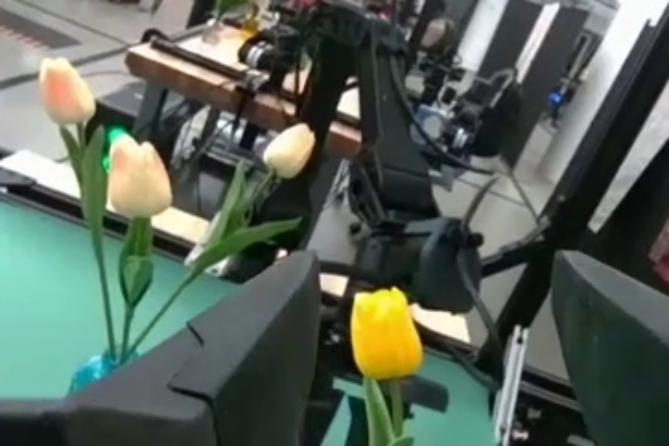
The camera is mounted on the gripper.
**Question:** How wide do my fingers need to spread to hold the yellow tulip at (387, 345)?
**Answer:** Just about 3.2 centimeters.

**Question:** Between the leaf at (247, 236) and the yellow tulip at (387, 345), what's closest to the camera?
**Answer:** That's the yellow tulip.

